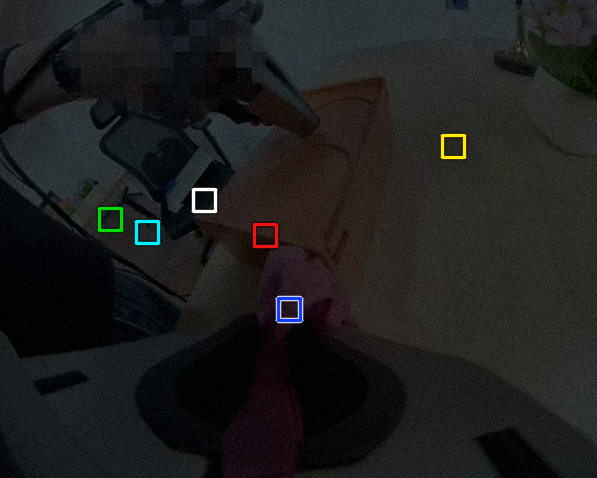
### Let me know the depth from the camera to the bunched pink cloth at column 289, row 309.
approximately 0.092 m

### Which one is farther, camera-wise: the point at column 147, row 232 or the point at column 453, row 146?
the point at column 147, row 232

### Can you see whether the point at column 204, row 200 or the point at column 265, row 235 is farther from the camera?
the point at column 204, row 200

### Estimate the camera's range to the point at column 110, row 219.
approximately 2.443 m

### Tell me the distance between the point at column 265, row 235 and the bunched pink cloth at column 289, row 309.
approximately 0.057 m

